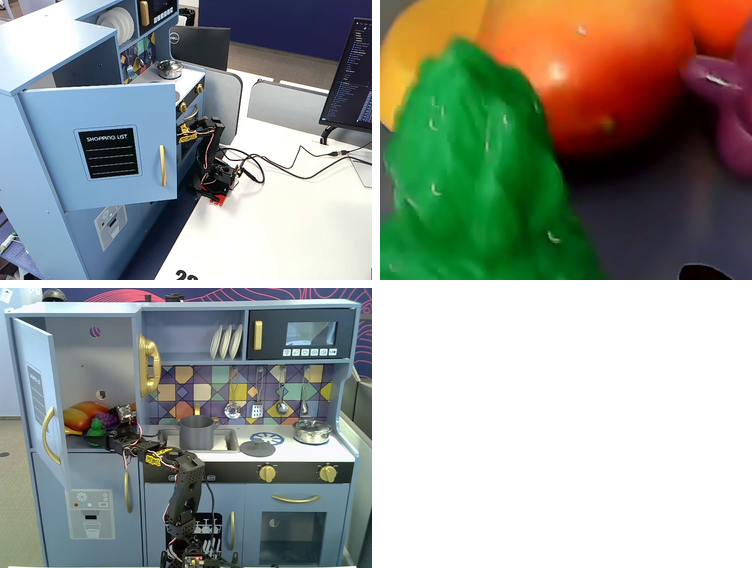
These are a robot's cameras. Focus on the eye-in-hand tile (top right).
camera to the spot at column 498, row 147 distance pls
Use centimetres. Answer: Approx. 9.2cm.
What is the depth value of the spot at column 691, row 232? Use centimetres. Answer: Approx. 18.5cm.
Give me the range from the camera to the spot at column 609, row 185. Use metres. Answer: Approx. 0.205m.
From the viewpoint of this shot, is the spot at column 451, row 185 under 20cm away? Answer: Yes.
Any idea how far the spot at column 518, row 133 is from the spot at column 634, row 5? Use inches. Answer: Approx. 4.2in.
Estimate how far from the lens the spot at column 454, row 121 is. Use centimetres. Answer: Approx. 9.1cm.
